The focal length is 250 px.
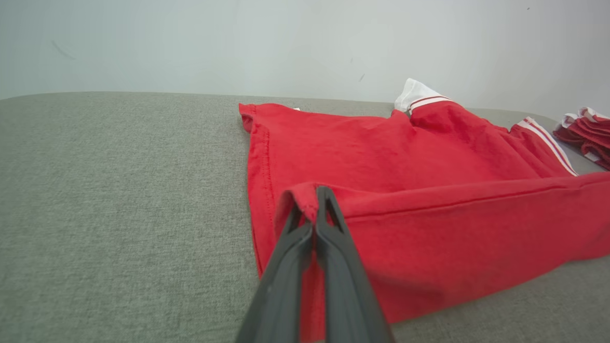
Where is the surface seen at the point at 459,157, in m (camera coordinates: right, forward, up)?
(0.176, 0.279, 0.016)

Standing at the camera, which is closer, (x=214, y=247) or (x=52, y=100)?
(x=214, y=247)

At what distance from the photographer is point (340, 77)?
1.844 ft

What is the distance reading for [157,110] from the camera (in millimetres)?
289

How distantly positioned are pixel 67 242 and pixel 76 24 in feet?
1.531

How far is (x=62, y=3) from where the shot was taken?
39.8cm

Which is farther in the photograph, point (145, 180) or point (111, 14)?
point (111, 14)

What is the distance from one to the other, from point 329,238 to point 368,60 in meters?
0.562

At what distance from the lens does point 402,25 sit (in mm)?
530

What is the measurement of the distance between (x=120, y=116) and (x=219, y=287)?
235mm

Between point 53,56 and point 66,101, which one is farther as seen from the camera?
point 53,56

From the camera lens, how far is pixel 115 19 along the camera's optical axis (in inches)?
16.82

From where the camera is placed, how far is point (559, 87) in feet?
2.242

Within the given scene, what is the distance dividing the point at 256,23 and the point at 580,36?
832 mm

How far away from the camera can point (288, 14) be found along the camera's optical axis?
48.1cm

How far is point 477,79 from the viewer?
2.058ft

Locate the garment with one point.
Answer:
[311, 196]

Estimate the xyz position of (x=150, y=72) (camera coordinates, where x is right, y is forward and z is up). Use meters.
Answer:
(-0.292, 0.482, 0.187)
